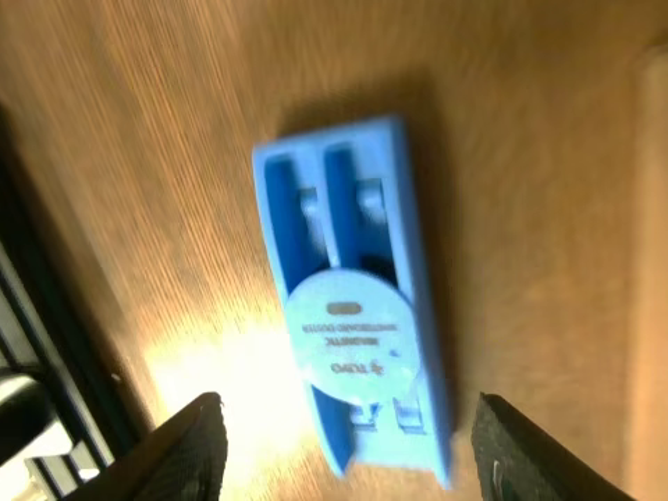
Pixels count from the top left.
Prompt: Find the distance between pixel (358, 267) and the camera. Use centimeters. Answer in JSON.
Response: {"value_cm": 16.5}

Prompt: Find the distance between pixel (419, 412) and the camera. Use centimeters. Answer in JSON.
Response: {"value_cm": 17.7}

Prompt: Find the distance between pixel (334, 71) and the camera. Use centimeters. Answer in JSON.
Response: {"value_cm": 16.4}

Prompt: Find the distance between pixel (29, 89) and the camera. Use centimeters. Answer in JSON.
Response: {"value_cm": 19.7}

Prompt: Find the distance between pixel (263, 298) and the camera. Use centimeters. Answer in JSON.
Response: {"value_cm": 20.1}

Prompt: Find the distance between pixel (402, 93) and the camera. Use centimeters. Answer in JSON.
Response: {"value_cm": 16.0}

